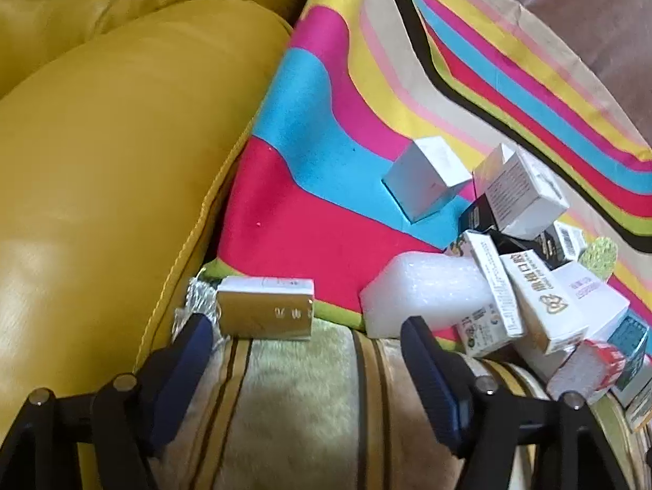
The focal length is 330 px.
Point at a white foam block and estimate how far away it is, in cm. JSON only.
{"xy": [425, 297], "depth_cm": 12.9}
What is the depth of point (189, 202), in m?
0.156
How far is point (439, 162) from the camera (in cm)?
18.5
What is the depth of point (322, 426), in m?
0.109
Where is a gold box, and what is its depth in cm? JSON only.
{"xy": [266, 308], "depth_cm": 13.1}
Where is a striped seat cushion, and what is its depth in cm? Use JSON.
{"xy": [292, 432], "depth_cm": 10.7}
